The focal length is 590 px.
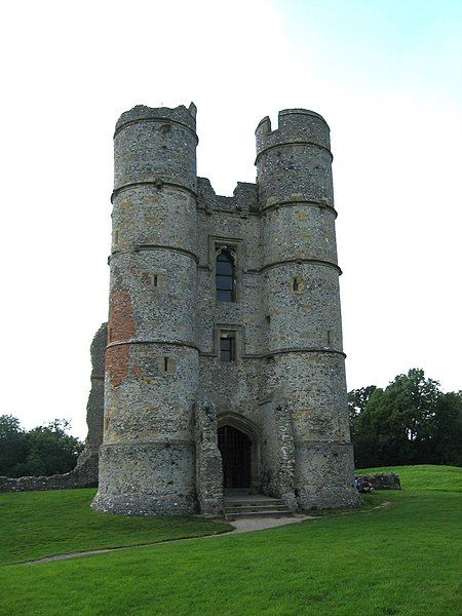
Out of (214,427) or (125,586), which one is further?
(214,427)

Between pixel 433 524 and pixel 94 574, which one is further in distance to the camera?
pixel 433 524

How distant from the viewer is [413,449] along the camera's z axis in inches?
2189

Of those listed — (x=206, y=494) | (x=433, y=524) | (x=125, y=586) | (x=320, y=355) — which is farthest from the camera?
(x=320, y=355)

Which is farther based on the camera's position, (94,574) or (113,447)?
(113,447)

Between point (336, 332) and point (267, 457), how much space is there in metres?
5.68

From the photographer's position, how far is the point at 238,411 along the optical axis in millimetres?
23609

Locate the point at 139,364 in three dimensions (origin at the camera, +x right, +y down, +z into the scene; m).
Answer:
(-3.26, 2.02, 21.02)

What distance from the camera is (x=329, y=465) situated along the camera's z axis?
21.9 metres

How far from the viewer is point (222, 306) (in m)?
24.5

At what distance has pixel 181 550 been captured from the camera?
13.0m

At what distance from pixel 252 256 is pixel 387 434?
35.8 metres

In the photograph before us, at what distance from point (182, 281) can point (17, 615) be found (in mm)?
15008

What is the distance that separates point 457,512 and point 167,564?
11001 mm

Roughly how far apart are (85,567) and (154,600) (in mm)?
2916

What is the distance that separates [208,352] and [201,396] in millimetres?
2076

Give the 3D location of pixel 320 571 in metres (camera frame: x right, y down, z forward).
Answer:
(1.54, 4.50, 10.12)

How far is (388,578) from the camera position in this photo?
31.2ft

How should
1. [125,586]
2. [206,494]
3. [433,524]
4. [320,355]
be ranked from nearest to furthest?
1. [125,586]
2. [433,524]
3. [206,494]
4. [320,355]

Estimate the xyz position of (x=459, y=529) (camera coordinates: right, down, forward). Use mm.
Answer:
(5626, 5449, 14586)

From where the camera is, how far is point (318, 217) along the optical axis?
81.4 ft

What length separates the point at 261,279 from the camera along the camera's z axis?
2516 cm

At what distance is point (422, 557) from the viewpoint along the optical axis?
35.9ft
